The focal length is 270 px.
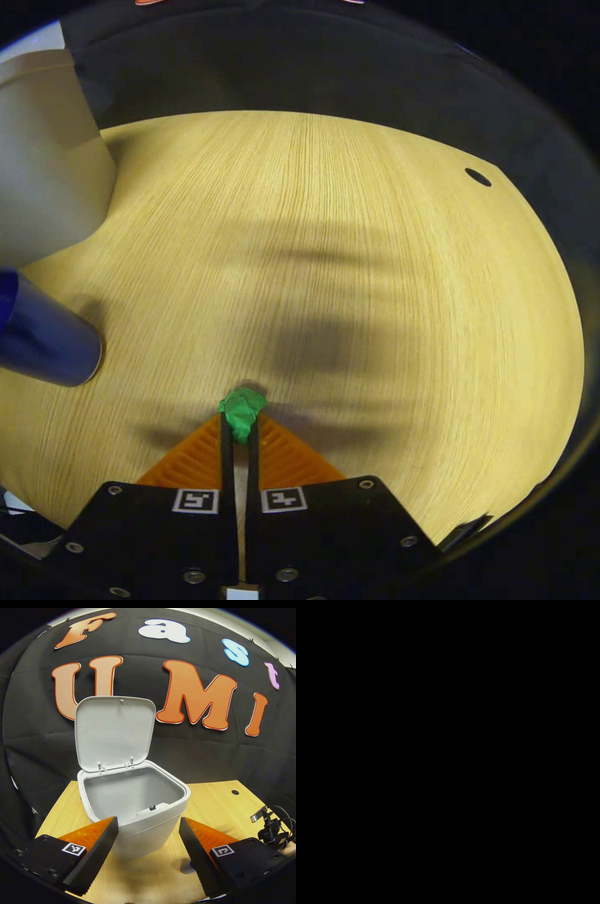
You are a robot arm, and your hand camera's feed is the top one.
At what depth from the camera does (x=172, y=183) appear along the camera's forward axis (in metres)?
0.25

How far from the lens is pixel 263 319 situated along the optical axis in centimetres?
18.5

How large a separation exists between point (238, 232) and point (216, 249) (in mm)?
27

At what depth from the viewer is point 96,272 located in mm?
188

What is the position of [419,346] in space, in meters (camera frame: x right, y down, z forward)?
(0.091, 0.037, 0.186)

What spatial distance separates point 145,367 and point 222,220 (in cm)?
15.6

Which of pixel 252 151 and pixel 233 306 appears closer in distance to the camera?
pixel 233 306

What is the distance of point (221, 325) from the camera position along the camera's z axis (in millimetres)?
180

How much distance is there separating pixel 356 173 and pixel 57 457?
42.4 cm

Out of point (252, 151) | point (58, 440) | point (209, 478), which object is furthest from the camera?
point (252, 151)

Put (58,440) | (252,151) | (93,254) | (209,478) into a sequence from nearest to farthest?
(209,478) → (58,440) → (93,254) → (252,151)

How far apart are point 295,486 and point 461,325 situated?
0.19 metres

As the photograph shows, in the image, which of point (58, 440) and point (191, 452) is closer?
point (191, 452)

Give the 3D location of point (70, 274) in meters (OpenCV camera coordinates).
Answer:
(-0.208, -0.029, 0.184)

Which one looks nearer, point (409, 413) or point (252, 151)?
point (409, 413)

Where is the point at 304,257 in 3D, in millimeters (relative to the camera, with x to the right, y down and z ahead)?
(5, -37, 213)

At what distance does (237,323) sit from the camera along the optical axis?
0.18m

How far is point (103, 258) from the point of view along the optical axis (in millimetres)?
196

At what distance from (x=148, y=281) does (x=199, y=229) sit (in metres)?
0.07

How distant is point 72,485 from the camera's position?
10.0 cm

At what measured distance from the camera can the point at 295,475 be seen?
7.5 cm

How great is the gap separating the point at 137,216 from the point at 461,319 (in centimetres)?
31.7

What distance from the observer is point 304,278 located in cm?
20.4
